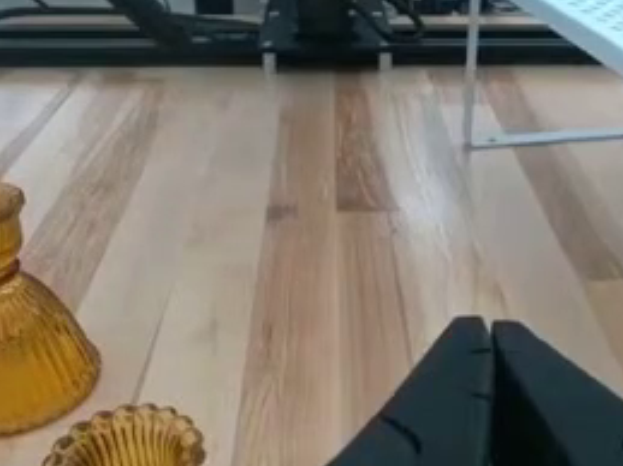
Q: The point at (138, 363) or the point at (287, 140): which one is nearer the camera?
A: The point at (138, 363).
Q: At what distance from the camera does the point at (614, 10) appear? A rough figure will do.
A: 39 cm.
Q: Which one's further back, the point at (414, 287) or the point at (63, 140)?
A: The point at (63, 140).
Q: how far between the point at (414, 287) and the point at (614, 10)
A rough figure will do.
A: 18 cm.
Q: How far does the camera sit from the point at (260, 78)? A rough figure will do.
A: 72 cm.
